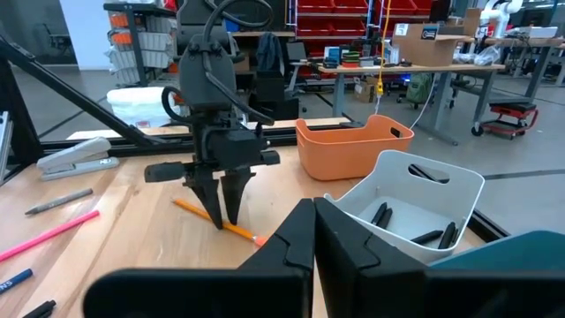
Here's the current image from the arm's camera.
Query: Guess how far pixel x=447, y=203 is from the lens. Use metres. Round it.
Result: About 0.42 metres.
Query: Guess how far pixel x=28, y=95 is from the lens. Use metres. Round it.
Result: About 3.97 metres.
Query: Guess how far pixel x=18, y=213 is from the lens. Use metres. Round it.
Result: About 0.42 metres.
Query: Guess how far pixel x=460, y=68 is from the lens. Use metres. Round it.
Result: About 2.46 metres.
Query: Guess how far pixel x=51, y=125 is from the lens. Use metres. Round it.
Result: About 3.02 metres.
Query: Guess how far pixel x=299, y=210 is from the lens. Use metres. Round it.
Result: About 0.09 metres.
